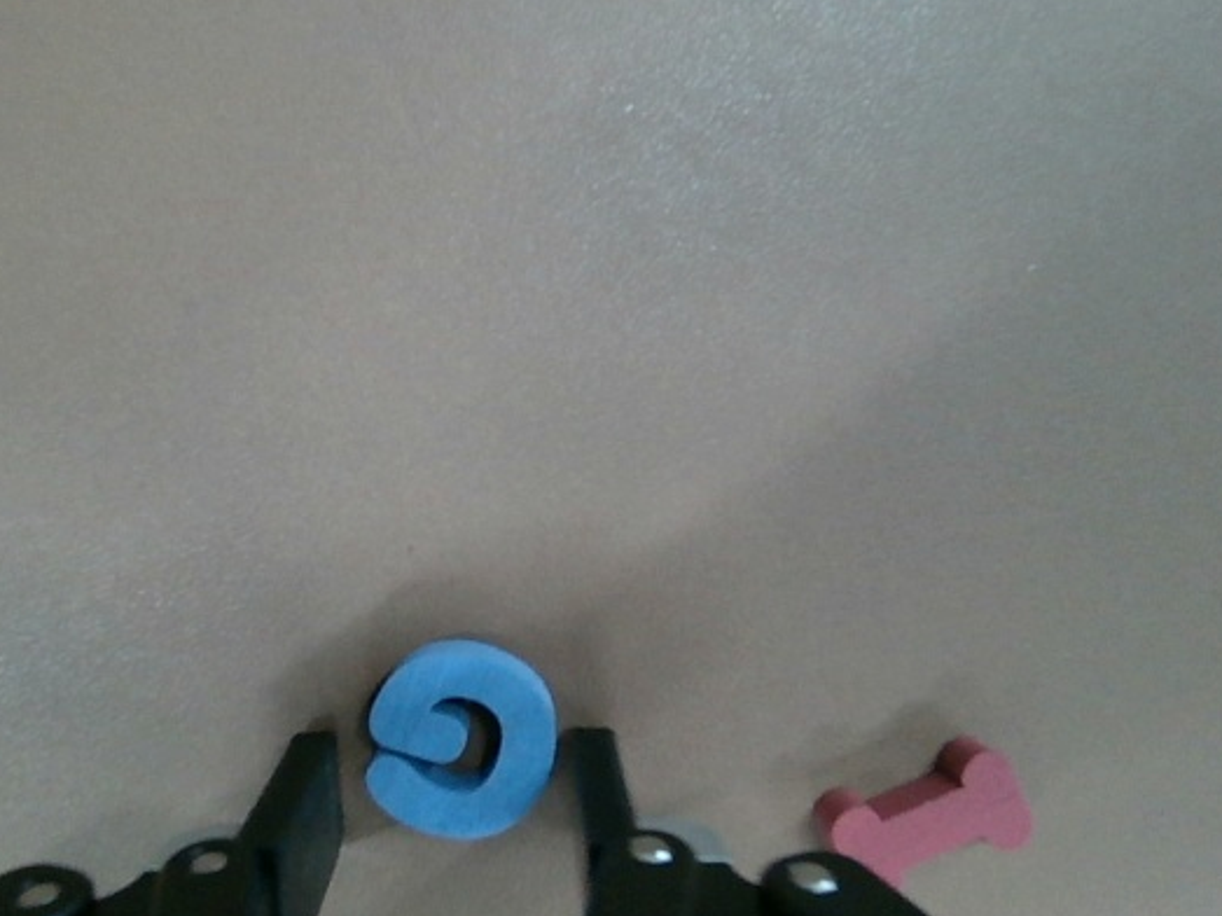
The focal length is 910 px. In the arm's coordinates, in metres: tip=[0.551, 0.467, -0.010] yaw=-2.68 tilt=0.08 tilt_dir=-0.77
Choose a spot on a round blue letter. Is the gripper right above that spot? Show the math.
Round blue letter: pixel (463, 739)
Spot straight below the gripper: (452, 774)
Offset right in the picture ≈ 0.003 m
Offset up in the picture ≈ 0.011 m
Picture right, in the arm's axes = (cos(yaw), sin(yaw)) = (cos(-2.68), sin(-2.68)) = (-0.895, -0.445)
Picture up, in the arm's axes = (-sin(yaw), cos(yaw)) = (0.445, -0.895)
Move = offset right × picture right + offset up × picture up = 0.003 × (-0.895, -0.445) + 0.011 × (0.445, -0.895) = (0.002, -0.011) m
Goal = tip + move = (0.551, 0.467) + (0.002, -0.011) = (0.553, 0.456) m
Length of the move = √(0.002² + (-0.011)²) = 0.011 m
Lined up (within 0.02 m)? 0.011 < 0.02, so yes
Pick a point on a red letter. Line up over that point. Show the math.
Red letter: pixel (928, 805)
Spot straight below the gripper: (452, 774)
Offset right in the picture ≈ 0.081 m
Offset up in the picture ≈ -0.001 m
Picture right, in the arm's axes = (cos(yaw), sin(yaw)) = (cos(-2.68), sin(-2.68)) = (-0.895, -0.445)
Picture up, in the arm's axes = (-sin(yaw), cos(yaw)) = (0.445, -0.895)
Move = offset right × picture right + offset up × picture up = 0.081 × (-0.895, -0.445) + (-0.001) × (0.445, -0.895) = (-0.073, -0.035) m
Goal = tip + move = (0.551, 0.467) + (-0.073, -0.035) = (0.478, 0.432) m
Length of the move = √((-0.073)² + (-0.035)²) = 0.081 m
Lined up before moving (within 0.02 m)? 0.081 ≥ 0.02, so no
